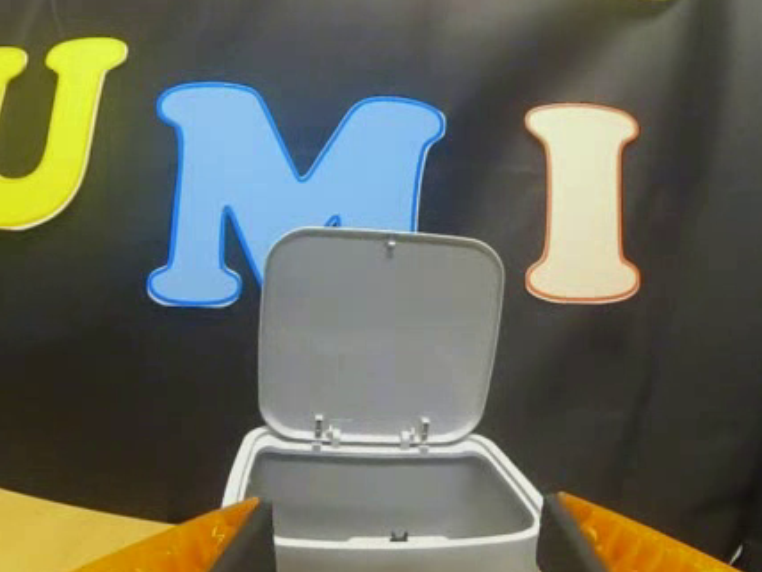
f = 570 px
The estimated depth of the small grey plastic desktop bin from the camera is 47.0 cm.
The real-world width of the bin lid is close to 19.3 cm.
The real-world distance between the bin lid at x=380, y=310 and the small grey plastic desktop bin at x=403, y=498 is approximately 19.5 cm.
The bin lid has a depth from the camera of 44.7 cm.
